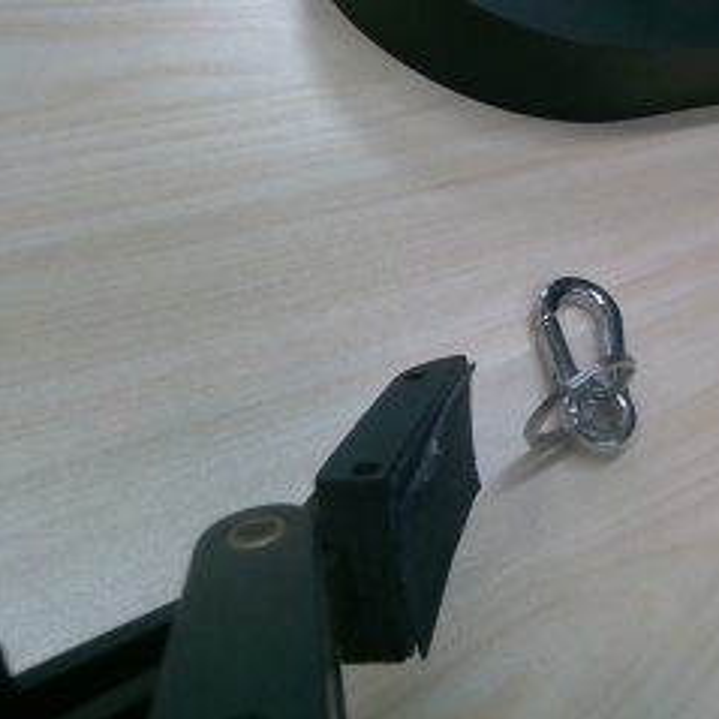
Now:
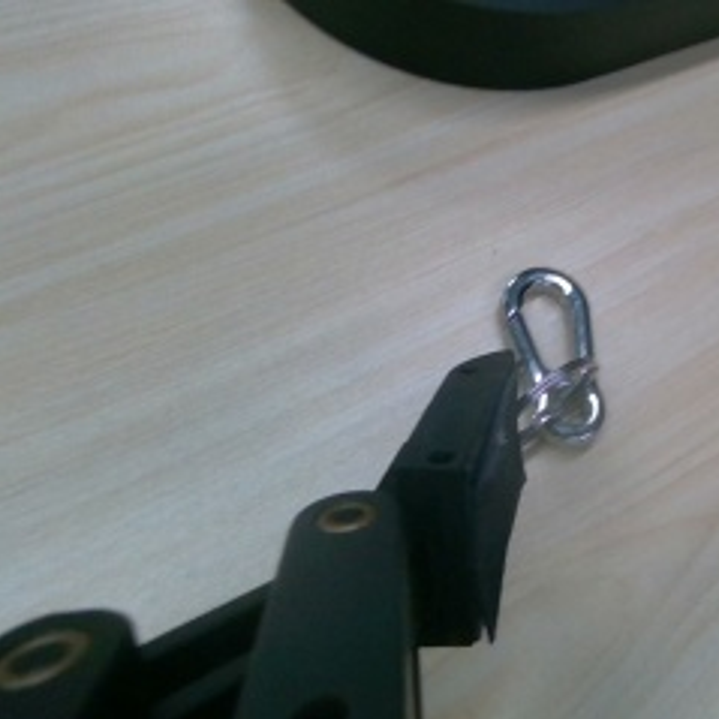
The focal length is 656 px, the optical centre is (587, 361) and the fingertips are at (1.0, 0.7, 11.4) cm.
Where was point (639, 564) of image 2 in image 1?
[665, 580]
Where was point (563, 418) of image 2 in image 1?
[594, 422]
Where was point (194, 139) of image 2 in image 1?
[245, 123]
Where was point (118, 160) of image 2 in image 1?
[168, 132]
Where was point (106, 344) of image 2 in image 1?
[131, 300]
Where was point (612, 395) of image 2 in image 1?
[640, 408]
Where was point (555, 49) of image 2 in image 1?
[598, 83]
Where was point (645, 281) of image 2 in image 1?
[674, 305]
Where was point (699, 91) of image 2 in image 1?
out of view
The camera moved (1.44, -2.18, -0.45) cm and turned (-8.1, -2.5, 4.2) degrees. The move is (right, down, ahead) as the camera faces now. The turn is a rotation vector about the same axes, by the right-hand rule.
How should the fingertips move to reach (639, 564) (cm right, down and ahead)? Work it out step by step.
Match in image 1: (665, 580)
Lens distortion: small
Corrected for the turn = (665, 580) rotated by (8.1, 2.5, -4.2) degrees = (703, 475)
Disparity in y = 475 − 564 = -89 px
Pixels from centre = 475 − 361 = 114 px
Depth = (focal length × move down − pixels from centre × move ahead) ÷ disparity = (656 × (-2.18) − 114 × (-0.45)) ÷ (-89) = (-1430.08 − (-51.3)) ÷ (-89) = -1378.78 ÷ (-89) = 15.5 cm
Right of the camera = (x − centre x) × depth ÷ focal length = (639 − 587) × 15.5 ÷ 656 = 1.2 cm
Down from the camera = (y − centre y) × depth ÷ focal length = (564 − 361) × 15.5 ÷ 656 = 4.8 cm
Offset = (right, down, depth) − fingertips = (1.2, 4.8, 15.5) − (1.0, 0.7, 11.4) = (0.2, 4.1, 4.1) cm
Between the fingers? no
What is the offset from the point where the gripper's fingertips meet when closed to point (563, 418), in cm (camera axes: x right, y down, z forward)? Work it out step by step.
Match in image 1: (594, 422)
Lens distortion: small
Corrected for the turn = (594, 422) rotated by (8.1, 2.5, -4.2) degrees = (624, 327)
Disparity in y = 327 − 418 = -91 px
Pixels from centre = 327 − 361 = -34 px
Depth = (focal length × move down − pixels from centre × move ahead) ÷ disparity = (656 × (-2.18) − (-34) × (-0.45)) ÷ (-91) = (-1430.08 − 15.3) ÷ (-91) = -1445.38 ÷ (-91) = 15.9 cm
Right of the camera = (x − centre x) × depth ÷ focal length = (563 − 587) × 15.9 ÷ 656 = -0.6 cm
Down from the camera = (y − centre y) × depth ÷ focal length = (418 − 361) × 15.9 ÷ 656 = 1.4 cm
Offset = (right, down, depth) − fingertips = (-0.6, 1.4, 15.9) − (1.0, 0.7, 11.4) = (-1.6, 0.7, 4.5) cm
Between the fingers? no
